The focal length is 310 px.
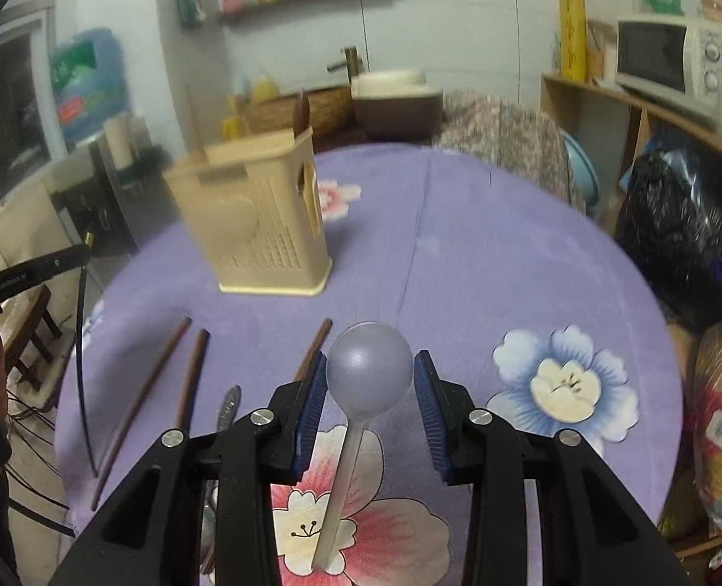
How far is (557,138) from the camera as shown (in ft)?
2.049

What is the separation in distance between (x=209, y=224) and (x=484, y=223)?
12.91 inches

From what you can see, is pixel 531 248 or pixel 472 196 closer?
pixel 531 248

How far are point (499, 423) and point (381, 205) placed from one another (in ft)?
1.319

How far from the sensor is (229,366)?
10.20 inches

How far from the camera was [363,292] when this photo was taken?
0.311 metres

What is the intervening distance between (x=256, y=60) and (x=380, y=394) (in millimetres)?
1359

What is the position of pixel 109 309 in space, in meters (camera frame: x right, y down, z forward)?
(-0.377, 0.029, 0.343)

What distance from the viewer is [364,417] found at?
0.388 feet

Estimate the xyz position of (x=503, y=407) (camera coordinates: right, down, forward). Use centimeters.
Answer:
(10.5, 8.6, 20.0)

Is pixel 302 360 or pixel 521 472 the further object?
pixel 302 360

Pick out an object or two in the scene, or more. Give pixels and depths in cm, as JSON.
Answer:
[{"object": "grey spoon", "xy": [369, 367], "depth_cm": 11.9}]

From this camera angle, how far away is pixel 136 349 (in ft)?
0.927

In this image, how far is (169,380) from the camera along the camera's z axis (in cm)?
25.1

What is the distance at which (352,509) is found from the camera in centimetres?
16.3

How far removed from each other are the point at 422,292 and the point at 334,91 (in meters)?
0.725

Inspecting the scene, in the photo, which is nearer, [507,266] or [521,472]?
[521,472]

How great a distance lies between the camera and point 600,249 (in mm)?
304
